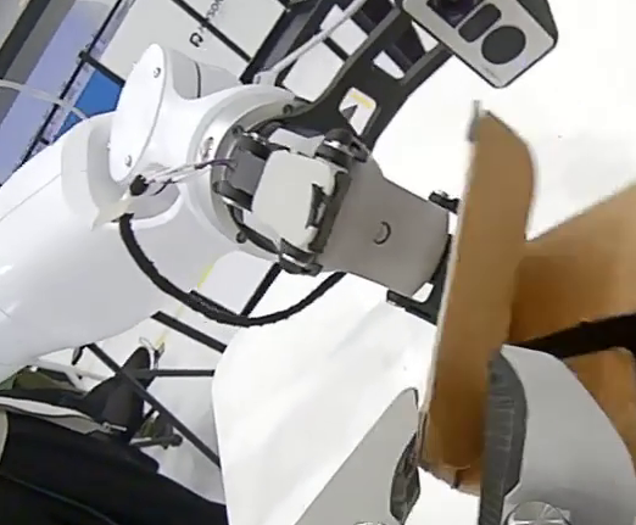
Seen from the camera, point column 329, row 352 lies at a depth of 0.530 meters.
Straight-line distance, point column 329, row 352 to point column 362, row 345: 0.052 meters.
The vector from point column 450, row 188 to point column 212, row 133 has a length of 0.260 meters.
In this image, the depth of point column 375, row 361 is roughly 0.457 meters.
